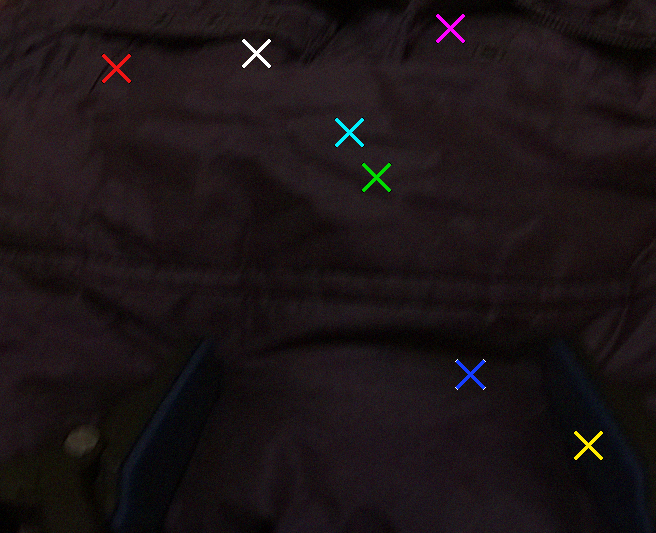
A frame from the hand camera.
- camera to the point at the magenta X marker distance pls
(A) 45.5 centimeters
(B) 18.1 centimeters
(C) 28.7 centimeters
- (B)
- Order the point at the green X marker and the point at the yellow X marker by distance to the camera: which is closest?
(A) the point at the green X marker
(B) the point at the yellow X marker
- (B)
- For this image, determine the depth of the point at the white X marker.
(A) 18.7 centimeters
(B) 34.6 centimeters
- (A)
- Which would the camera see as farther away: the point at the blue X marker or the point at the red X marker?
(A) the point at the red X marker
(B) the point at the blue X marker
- (A)
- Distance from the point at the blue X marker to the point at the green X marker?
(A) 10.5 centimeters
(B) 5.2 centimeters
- (B)
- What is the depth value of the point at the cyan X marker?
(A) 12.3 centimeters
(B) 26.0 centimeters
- (A)
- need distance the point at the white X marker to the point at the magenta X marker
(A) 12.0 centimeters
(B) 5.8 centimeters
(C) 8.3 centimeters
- (C)
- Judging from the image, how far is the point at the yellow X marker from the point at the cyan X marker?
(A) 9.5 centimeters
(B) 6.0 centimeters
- (A)
